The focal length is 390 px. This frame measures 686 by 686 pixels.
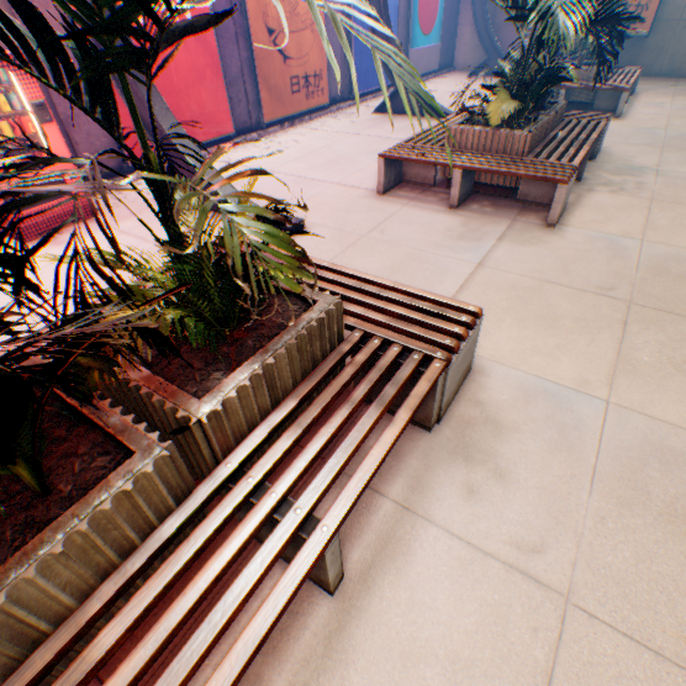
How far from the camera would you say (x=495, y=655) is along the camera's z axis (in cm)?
182

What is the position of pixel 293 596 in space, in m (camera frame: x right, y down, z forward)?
(-0.19, 0.98, 1.53)

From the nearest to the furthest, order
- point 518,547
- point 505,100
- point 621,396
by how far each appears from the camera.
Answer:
point 518,547
point 621,396
point 505,100

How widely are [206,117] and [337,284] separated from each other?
22.6ft

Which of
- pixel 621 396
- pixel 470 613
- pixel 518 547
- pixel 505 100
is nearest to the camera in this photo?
pixel 470 613

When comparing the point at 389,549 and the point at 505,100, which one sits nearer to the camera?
the point at 389,549

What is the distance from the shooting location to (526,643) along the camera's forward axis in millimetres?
1847

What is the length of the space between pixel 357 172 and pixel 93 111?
19.5 ft

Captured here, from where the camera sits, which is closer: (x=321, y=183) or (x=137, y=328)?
(x=137, y=328)

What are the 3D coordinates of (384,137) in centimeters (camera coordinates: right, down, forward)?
(94, -468, 897)

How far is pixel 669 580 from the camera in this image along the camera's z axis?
2012mm

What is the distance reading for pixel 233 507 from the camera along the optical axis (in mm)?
1773

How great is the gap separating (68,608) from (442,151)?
6.37 metres

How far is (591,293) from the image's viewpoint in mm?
3971

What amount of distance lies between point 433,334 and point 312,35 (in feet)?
33.8

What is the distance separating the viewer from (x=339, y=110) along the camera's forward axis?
1141cm

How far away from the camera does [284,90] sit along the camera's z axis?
9.46 meters

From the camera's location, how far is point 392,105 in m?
10.6

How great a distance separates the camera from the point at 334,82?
11032mm

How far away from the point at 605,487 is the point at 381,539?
55.6 inches

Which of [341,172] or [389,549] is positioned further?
[341,172]

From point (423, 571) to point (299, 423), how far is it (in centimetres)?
103

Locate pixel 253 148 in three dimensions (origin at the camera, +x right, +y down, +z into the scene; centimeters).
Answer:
(-197, -429, 871)
